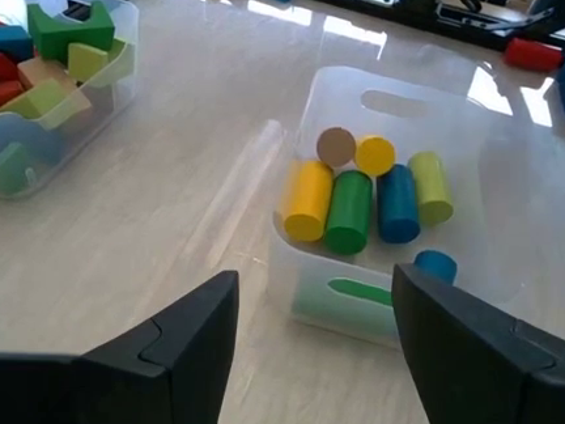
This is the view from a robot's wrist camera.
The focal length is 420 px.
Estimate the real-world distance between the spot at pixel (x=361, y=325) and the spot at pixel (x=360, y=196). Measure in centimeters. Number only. 9.2
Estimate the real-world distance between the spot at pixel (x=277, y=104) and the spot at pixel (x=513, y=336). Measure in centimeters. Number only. 39.8
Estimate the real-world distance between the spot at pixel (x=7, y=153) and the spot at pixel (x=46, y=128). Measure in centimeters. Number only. 3.3
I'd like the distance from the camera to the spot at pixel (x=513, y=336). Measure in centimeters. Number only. 6.8
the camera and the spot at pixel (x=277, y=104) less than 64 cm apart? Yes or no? yes
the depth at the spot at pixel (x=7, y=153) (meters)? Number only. 0.288
